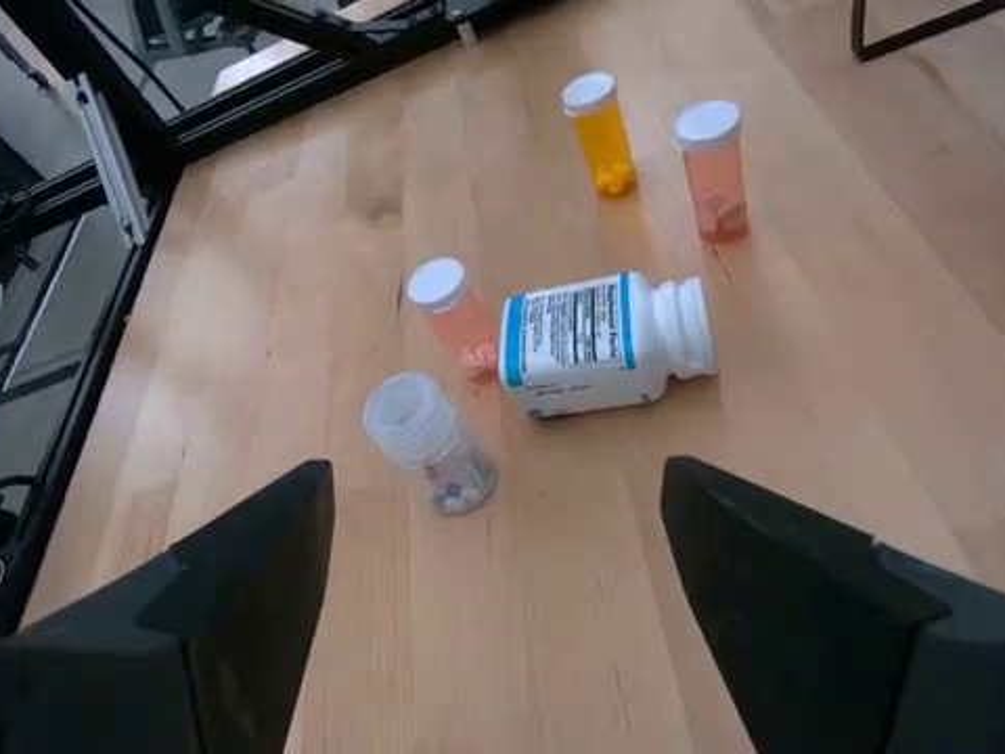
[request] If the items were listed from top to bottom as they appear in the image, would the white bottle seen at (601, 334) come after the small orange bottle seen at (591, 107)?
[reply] yes
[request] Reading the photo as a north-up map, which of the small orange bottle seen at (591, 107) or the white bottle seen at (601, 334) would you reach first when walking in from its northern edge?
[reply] the small orange bottle
